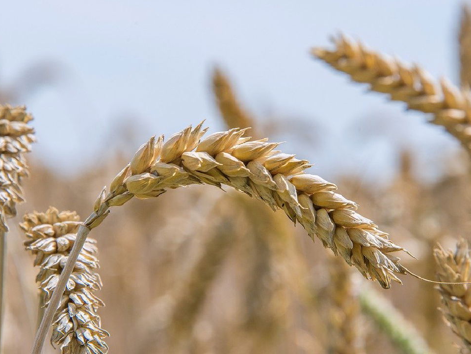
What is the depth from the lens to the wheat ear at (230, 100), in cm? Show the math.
Edge pixels: (214, 67), (255, 136)
Physical span parallel to the image plane ≈ 8.1 cm
Span in pixels = √((255 − 214)² + (136 − 67)²) = 80 px
Focal length ≈ 1550 px
Depth = focal length × physical span ÷ span in pixels = 1550 × 8.1 ÷ 80 = 156.9 cm
